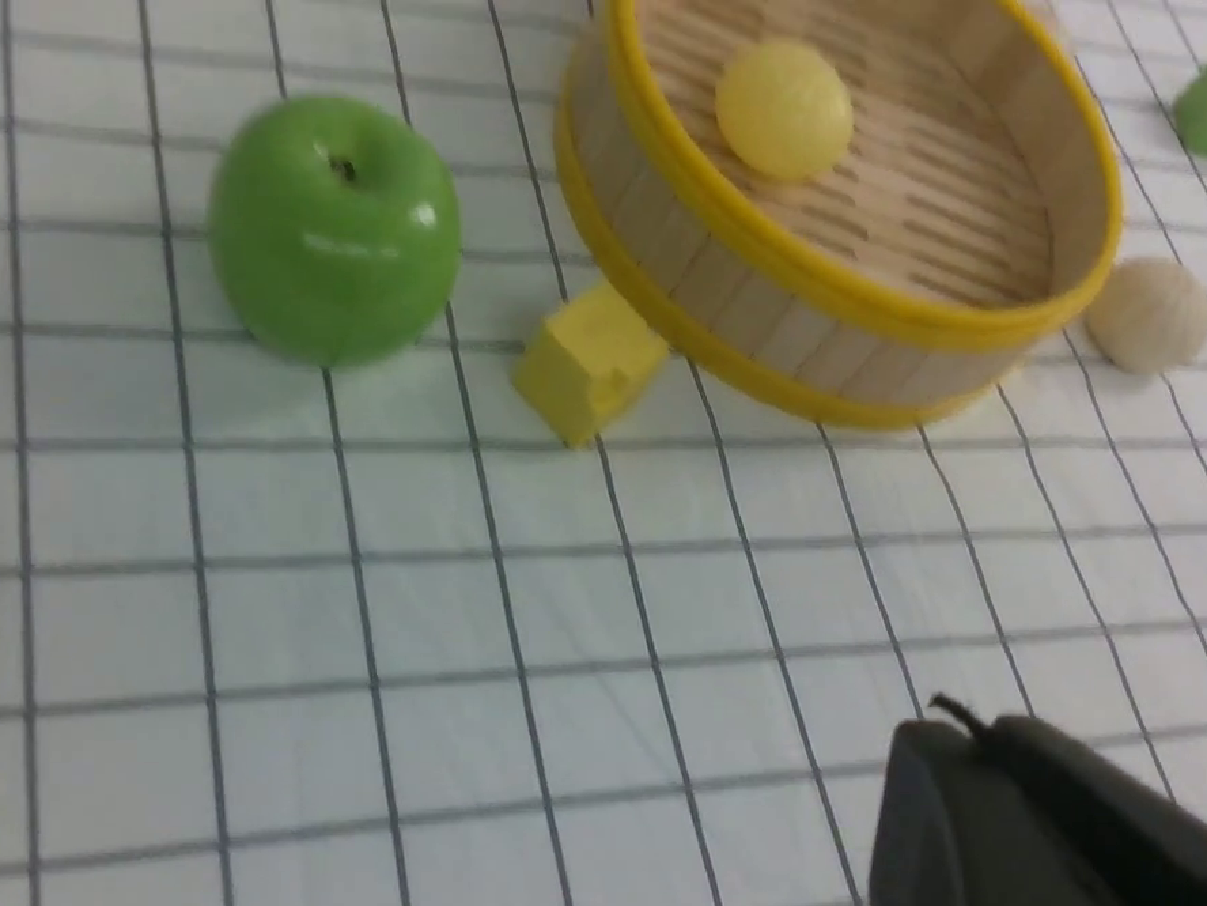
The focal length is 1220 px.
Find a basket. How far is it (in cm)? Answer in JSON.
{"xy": [862, 287], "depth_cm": 40.6}
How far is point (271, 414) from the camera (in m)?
0.39
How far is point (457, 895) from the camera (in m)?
0.34
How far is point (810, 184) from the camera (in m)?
0.48
